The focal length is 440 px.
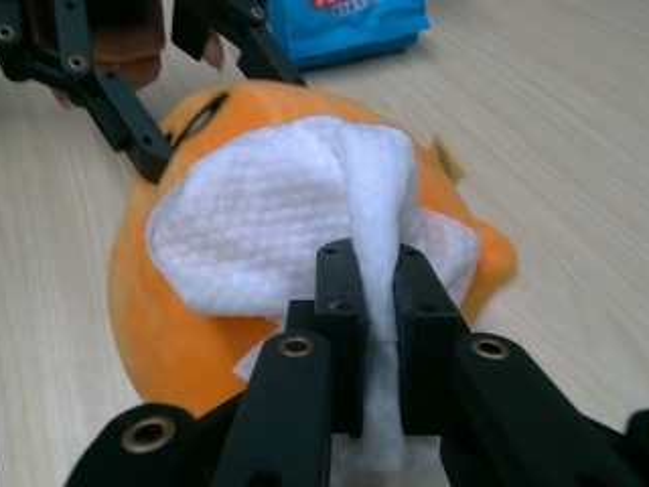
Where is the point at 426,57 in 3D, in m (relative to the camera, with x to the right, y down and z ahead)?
(0.081, -0.147, 0.348)

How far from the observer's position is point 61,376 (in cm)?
18.4

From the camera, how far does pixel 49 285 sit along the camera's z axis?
0.211 metres

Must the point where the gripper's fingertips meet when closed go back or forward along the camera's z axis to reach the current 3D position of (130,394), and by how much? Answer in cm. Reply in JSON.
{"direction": "forward", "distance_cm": 6.7}

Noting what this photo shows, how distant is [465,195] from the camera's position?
0.830ft

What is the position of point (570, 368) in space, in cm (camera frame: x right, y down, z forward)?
(10.6, 5.4, 18.9)

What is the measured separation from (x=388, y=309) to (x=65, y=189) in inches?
9.27

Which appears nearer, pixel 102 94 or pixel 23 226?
pixel 102 94

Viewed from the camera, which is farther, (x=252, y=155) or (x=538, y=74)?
(x=538, y=74)

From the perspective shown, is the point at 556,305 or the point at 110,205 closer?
the point at 556,305

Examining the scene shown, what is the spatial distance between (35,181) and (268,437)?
269 mm

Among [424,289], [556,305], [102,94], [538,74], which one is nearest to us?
[424,289]

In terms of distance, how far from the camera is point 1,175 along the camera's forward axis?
259mm

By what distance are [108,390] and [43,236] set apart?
101 millimetres

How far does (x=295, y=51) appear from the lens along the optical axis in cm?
30.9

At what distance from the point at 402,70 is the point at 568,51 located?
0.143 m

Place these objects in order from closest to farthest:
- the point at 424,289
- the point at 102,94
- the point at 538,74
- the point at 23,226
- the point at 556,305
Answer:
the point at 424,289
the point at 102,94
the point at 556,305
the point at 23,226
the point at 538,74

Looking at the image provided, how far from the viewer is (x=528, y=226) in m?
0.240

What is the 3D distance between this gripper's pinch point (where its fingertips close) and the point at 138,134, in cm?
9.2

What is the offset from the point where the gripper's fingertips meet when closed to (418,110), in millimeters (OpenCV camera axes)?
(57, -98, 192)

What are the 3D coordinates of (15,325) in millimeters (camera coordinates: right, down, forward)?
(-140, 37, 198)

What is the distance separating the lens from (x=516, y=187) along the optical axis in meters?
0.258

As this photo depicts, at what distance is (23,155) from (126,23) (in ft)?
0.415

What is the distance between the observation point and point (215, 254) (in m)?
0.097

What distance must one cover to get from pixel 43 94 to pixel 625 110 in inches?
16.20

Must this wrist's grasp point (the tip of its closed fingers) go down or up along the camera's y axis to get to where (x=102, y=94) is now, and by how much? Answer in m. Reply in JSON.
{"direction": "up", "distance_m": 0.059}

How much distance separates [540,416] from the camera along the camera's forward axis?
53mm
